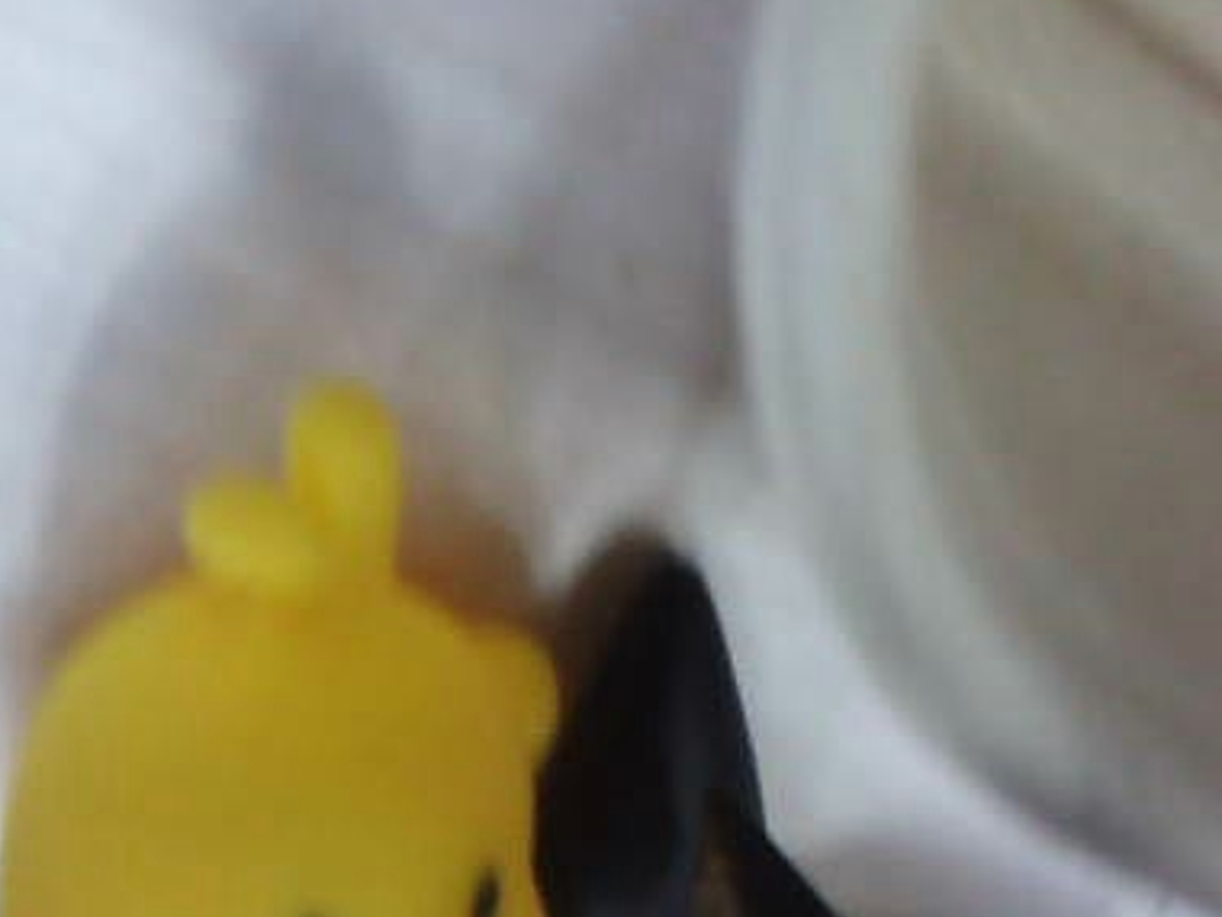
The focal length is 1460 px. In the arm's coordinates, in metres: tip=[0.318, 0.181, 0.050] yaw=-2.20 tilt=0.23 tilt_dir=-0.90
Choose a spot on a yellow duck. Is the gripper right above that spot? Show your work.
Yellow duck: pixel (268, 825)
Going straight down, the gripper lands at: (283, 812)
Error right in the image ≈ 0.000 m
Error up in the image ≈ 0.009 m
Image right, in the arm's axes = (cos(yaw), sin(yaw)) = (cos(-2.20), sin(-2.20)) = (-0.589, -0.808)
Image up, in the arm's axes = (-sin(yaw), cos(yaw)) = (0.808, -0.589)
Move = error right · image right + error up · image up = 0.000 · (-0.589, -0.808) + 0.009 · (0.808, -0.589) = (0.007, -0.005) m
Goal = tip + move = (0.318, 0.181) + (0.007, -0.005) = (0.325, 0.176) m
Length of the move = √(0.007² + (-0.005)²) = 0.009 m
Lined up (within 0.02 m)? 0.009 < 0.02, so yes
